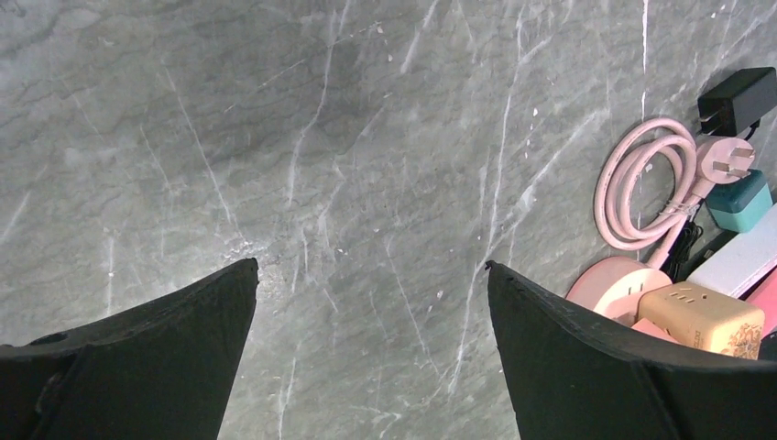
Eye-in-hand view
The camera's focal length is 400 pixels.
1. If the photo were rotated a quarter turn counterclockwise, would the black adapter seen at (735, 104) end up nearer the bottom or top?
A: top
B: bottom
A: top
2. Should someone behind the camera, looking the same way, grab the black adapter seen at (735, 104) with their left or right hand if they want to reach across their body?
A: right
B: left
B: left
